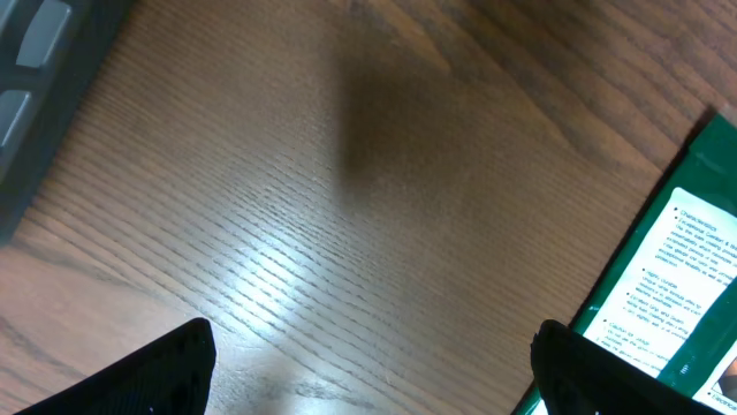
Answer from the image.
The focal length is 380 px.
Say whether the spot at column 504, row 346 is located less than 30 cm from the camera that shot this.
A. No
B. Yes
B.
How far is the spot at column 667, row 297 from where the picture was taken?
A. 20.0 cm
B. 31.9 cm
A.
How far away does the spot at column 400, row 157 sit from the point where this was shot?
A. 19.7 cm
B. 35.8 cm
A.
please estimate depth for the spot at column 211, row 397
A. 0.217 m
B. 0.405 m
A.
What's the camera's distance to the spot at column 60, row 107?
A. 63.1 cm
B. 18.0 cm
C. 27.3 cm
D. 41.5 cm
B.
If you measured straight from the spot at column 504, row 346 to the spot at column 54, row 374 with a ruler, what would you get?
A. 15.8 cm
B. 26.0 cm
B.
